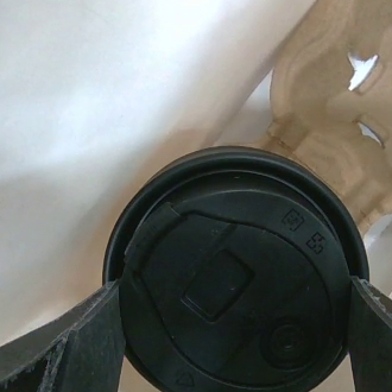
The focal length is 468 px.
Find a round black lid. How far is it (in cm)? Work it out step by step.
Pixel: (236, 281)
Edge pixels: (110, 244), (347, 313)
Apparent size = √((347 - 110)² + (313 - 244)²) = 247 px
True size ≈ 7.7 cm
Depth = focal length · true size / apparent size = 468 · 7.7 / 247 = 14.6 cm
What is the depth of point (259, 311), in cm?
14.3
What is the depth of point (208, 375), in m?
0.147
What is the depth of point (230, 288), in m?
0.142
